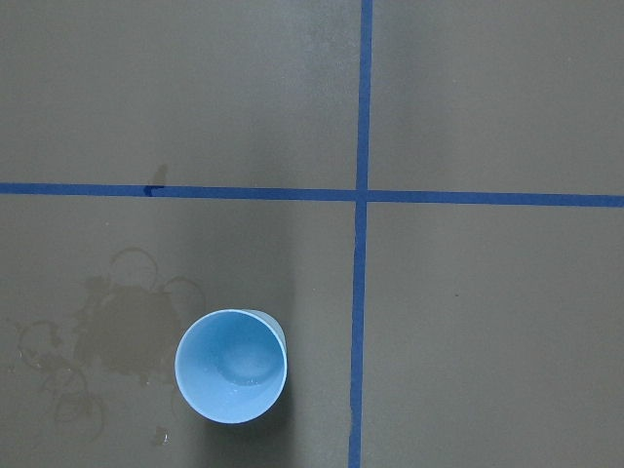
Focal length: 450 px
Prompt: Would you say the spot at column 136, row 165 sits under 800mm away from the camera? Answer yes or no.
Response: yes

Prompt: Would you say the spot at column 216, row 167 sits under 200mm away from the camera? Answer yes or no.
Response: no

Prompt: Would you say the spot at column 252, row 26 sits under 200mm away from the camera? Answer yes or no.
Response: no

Prompt: Would you say the spot at column 61, row 398 sits under 600mm away from the camera? Answer yes or no.
Response: yes

Prompt: Would you say the spot at column 81, row 177 sits under 300mm away from the camera? Answer yes or no.
Response: no

Prompt: Would you say the spot at column 476, row 413 sits under 200mm away from the camera? Answer yes or no.
Response: no

Prompt: Need depth of the spot at column 403, row 307 from the camera. Answer in mm. No need to be exact. Leave out the unit.
Response: 384

